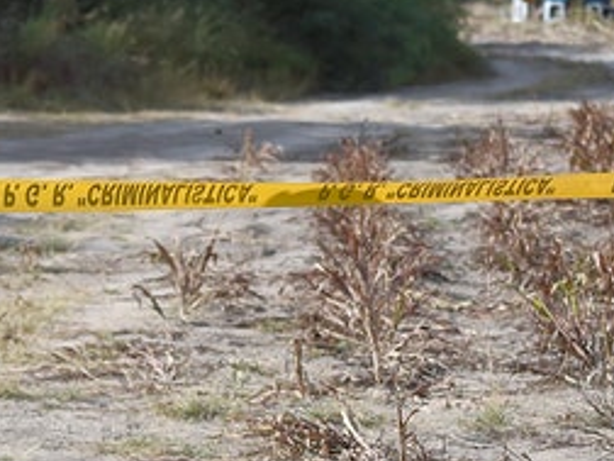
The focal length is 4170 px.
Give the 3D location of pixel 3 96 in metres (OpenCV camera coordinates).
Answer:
(-2.70, -1.19, 37.10)

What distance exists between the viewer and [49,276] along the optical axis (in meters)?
20.5

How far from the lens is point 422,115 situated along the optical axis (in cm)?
3772

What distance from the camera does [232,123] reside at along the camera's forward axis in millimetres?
35863

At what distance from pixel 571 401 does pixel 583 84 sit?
1139 inches

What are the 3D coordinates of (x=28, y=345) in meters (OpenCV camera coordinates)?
(-1.14, 0.47, 17.04)

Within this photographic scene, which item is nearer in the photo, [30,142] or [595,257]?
[595,257]

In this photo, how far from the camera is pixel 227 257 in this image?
21.4 m

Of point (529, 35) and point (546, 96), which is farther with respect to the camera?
point (529, 35)

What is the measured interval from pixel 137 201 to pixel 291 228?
11988mm

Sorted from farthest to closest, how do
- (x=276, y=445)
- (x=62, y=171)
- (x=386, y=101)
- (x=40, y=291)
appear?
(x=386, y=101) → (x=62, y=171) → (x=40, y=291) → (x=276, y=445)

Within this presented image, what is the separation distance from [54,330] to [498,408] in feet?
11.3

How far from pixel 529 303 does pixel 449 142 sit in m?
15.8

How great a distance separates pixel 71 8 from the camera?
1630 inches

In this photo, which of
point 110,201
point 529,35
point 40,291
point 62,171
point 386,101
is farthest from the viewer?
point 529,35

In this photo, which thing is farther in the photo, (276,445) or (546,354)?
(546,354)

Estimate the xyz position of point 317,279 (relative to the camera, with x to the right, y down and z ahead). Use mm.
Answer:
(49, 218, 18623)

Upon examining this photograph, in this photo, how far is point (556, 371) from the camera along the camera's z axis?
15645mm

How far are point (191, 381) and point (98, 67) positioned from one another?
2355 cm

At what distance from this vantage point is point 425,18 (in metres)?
45.5

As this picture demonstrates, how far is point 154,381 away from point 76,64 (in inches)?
926

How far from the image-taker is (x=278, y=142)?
32304 mm

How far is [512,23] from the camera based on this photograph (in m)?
65.3
